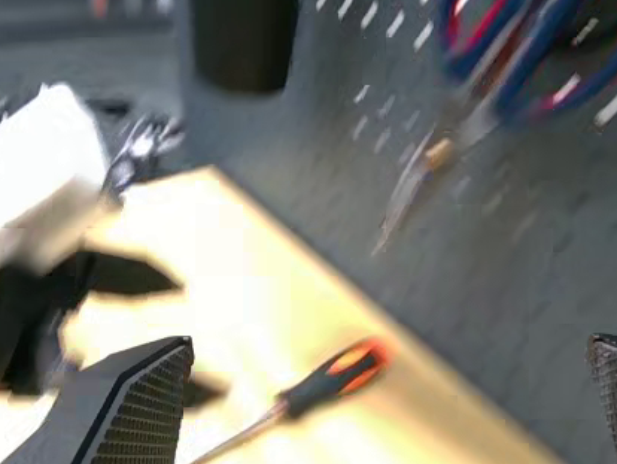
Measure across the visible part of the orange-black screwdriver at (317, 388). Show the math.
Physical size ≈ 14.0 cm
Opposite edges: (198, 457), (384, 350)
Size in the image = sqrt((384 - 198)^2 + (457 - 350)^2) = 215 px
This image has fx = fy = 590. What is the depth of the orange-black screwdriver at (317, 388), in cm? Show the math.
Depth = focal length * physical size / size in the image = 590 * 14.0 / 215 = 38.4 cm
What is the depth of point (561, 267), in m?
0.29
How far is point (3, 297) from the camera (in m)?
0.20
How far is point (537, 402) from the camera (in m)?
0.35
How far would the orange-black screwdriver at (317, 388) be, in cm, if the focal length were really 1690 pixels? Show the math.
Depth = focal length * physical size / size in the image = 1690 * 14.0 / 215 = 110.0 cm
